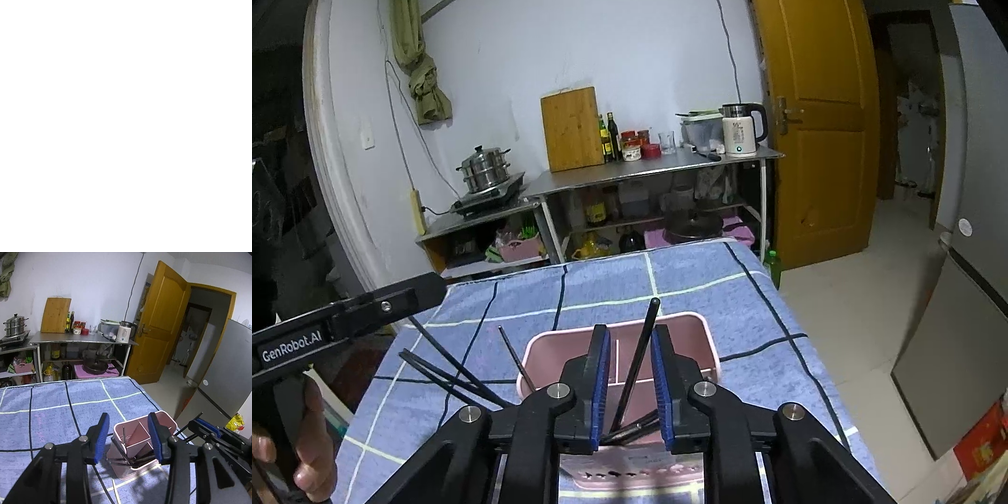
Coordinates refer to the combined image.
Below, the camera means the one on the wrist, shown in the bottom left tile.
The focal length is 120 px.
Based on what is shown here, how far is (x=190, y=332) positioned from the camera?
327.5 cm

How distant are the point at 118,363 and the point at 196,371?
7.044 feet

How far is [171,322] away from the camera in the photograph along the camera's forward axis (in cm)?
158.3

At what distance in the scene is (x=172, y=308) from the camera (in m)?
1.435

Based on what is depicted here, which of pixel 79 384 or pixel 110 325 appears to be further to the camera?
pixel 110 325

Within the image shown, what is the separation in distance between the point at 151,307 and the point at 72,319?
0.967 m

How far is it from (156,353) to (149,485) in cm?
177.1

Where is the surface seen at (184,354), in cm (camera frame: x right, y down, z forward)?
(200.8, -84.5, 368.2)

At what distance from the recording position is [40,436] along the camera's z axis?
25.2cm

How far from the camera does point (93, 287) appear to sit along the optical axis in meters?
1.133

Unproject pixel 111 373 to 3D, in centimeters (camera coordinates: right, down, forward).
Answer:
(-17.5, -5.9, 146.0)

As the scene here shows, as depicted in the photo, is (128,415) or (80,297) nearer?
(128,415)

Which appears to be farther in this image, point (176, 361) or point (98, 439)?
point (176, 361)

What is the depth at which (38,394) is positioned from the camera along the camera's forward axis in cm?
38.2

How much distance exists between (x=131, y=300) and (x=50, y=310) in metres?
1.096

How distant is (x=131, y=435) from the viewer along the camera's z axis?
0.903ft

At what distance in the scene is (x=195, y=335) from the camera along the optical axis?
332.7cm
